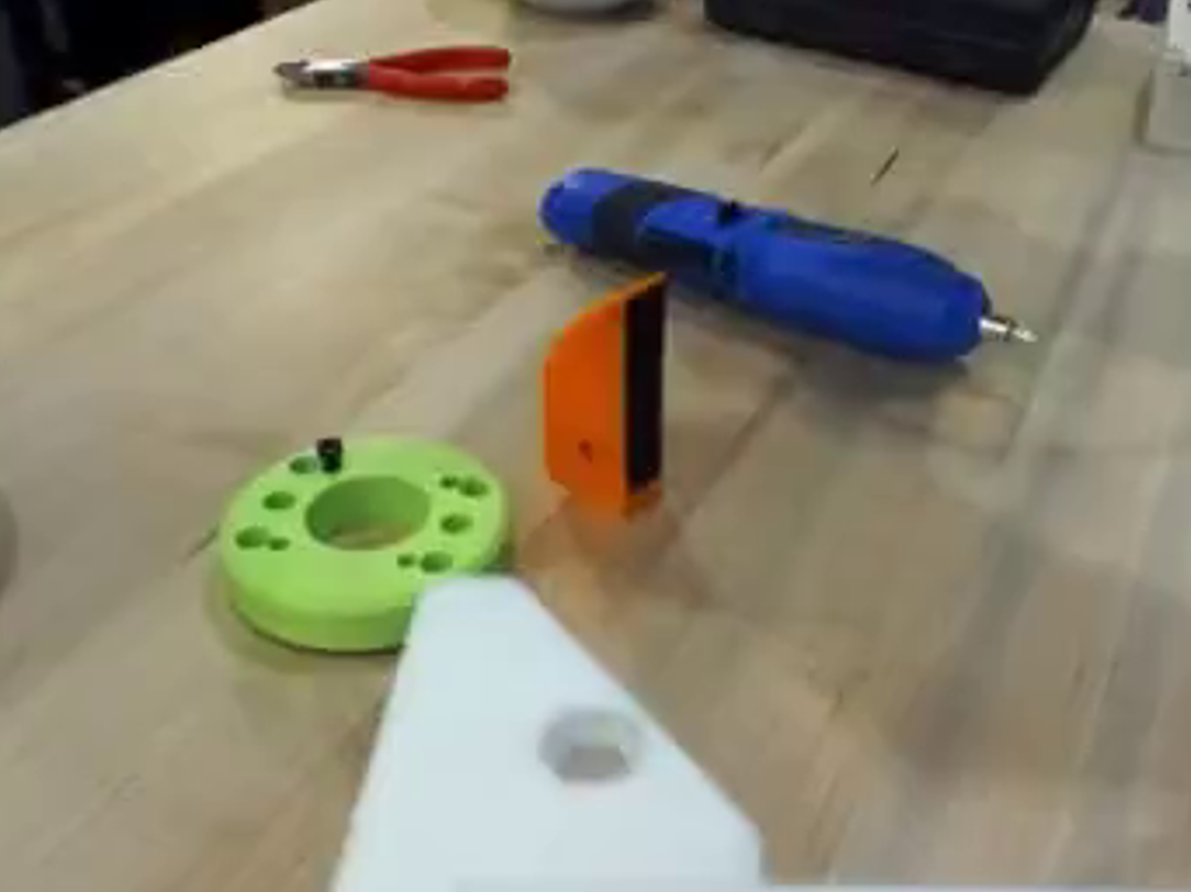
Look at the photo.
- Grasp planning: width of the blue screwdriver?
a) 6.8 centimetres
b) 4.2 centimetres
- b
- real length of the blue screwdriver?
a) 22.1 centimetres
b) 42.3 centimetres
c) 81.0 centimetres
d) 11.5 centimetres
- a
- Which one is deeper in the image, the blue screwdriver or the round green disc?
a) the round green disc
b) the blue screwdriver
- b
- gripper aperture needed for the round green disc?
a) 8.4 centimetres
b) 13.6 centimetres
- a
